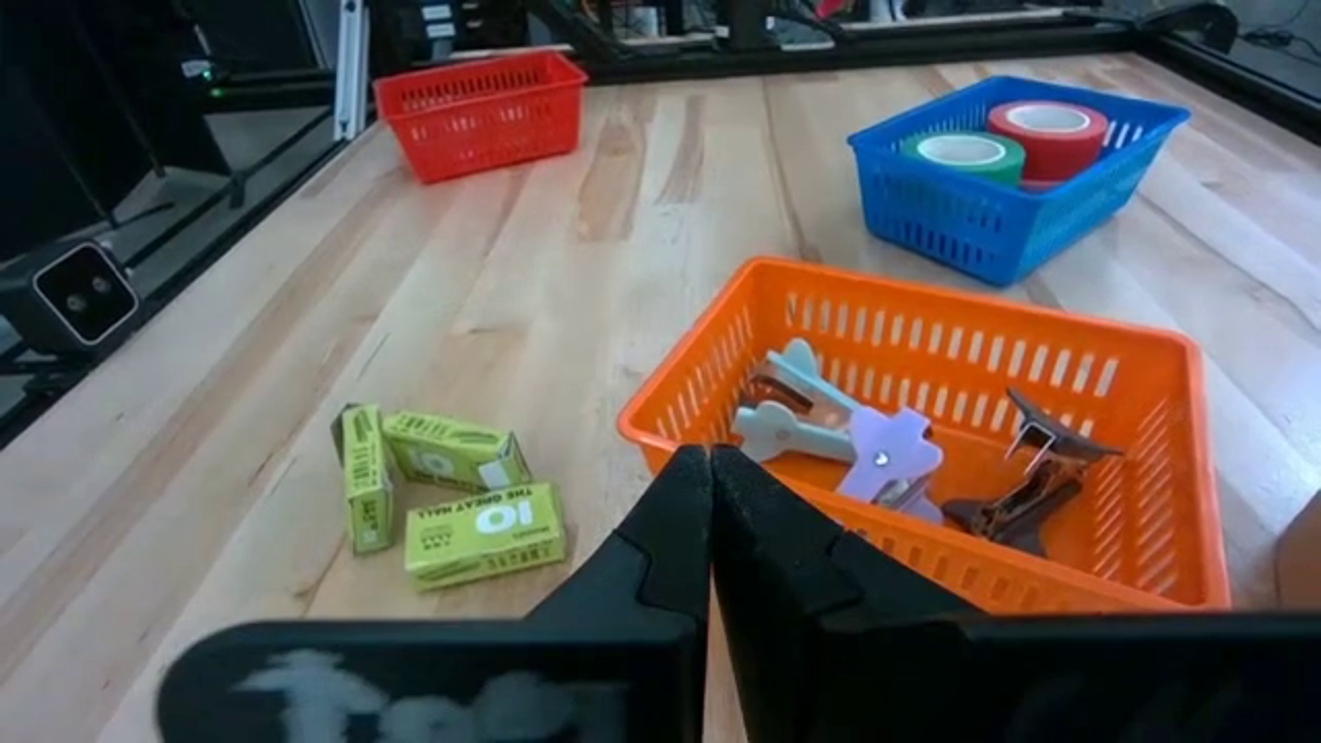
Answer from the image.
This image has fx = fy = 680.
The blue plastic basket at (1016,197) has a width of 17 centimeters.
